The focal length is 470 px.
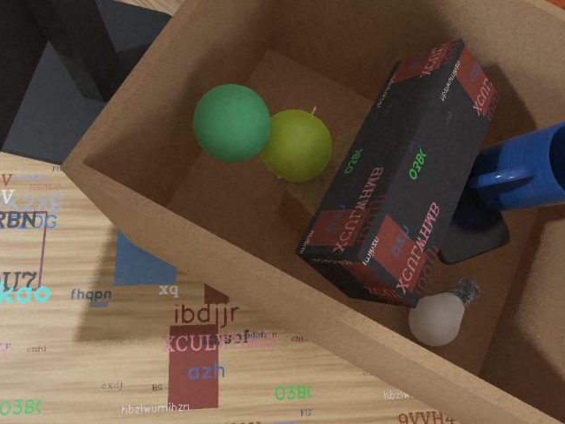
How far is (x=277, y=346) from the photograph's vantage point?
48.9 centimetres

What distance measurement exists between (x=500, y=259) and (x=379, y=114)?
0.26 metres

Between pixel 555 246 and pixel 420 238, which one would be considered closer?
pixel 420 238

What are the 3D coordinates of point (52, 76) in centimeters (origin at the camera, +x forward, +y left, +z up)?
(53.8, 26.3, 15.5)

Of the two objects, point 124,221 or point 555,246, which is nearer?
point 124,221

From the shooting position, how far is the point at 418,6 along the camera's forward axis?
421mm

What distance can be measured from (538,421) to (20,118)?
1.814 ft

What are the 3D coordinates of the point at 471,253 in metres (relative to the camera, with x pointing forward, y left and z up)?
(0.438, -0.178, -0.039)

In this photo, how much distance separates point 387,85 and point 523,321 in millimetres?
270

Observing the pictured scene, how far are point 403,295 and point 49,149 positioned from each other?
406mm

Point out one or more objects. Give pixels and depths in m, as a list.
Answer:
- mug (538,181): 0.382 m
- bulb (442,314): 0.460 m
- ball (231,123): 0.360 m
- box (403,178): 0.332 m

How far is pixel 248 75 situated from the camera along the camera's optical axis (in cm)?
56.0

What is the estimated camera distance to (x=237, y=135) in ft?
1.20

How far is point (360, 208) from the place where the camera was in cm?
33.3

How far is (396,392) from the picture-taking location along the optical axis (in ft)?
1.60

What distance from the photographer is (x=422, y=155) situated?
0.34m

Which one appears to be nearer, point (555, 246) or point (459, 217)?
point (459, 217)

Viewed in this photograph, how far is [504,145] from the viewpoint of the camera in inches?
16.62
